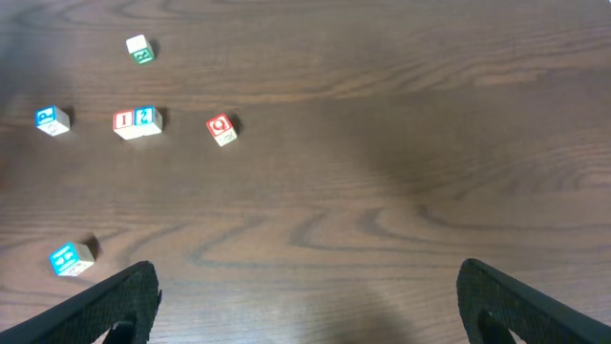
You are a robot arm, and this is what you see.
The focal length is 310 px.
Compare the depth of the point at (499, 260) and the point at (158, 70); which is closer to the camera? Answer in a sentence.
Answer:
The closer one is the point at (499, 260).
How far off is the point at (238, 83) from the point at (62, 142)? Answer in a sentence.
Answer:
That's roughly 11.5 inches.
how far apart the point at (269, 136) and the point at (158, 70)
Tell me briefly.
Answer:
Close to 9.4 inches.
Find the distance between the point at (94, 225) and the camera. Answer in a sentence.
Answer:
That's 17.0 inches.
